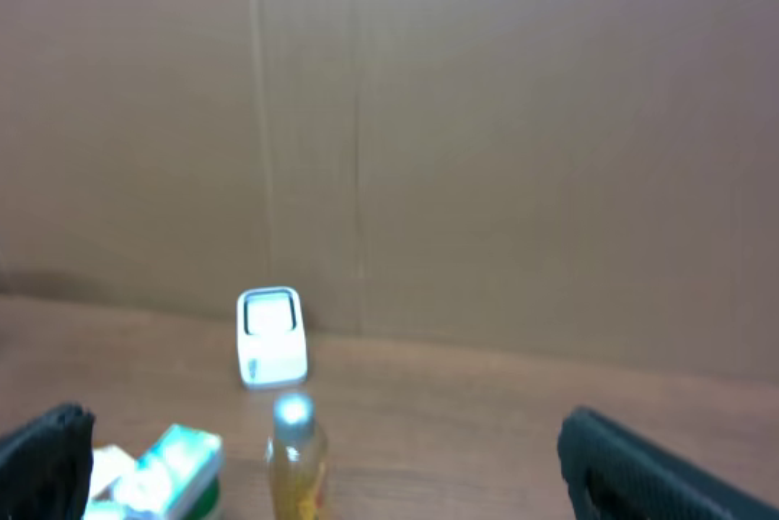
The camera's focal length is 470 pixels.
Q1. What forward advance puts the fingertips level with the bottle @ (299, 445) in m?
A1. 0.183 metres

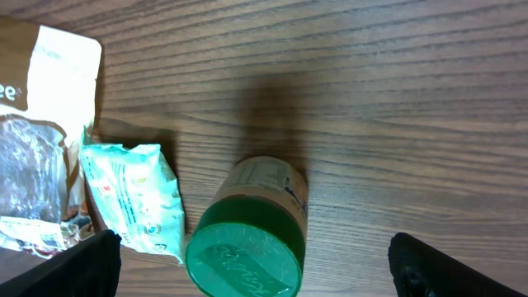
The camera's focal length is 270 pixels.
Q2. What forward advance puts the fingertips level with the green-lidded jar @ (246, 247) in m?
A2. 0.030 metres

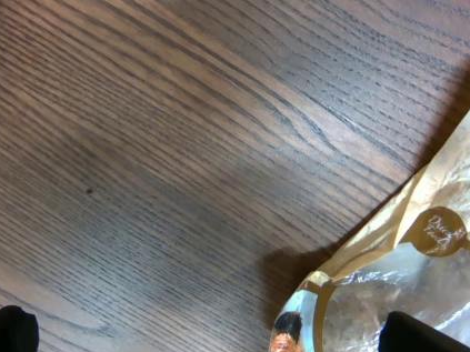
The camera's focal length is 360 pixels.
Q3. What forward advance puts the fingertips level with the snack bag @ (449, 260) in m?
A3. 0.061 metres

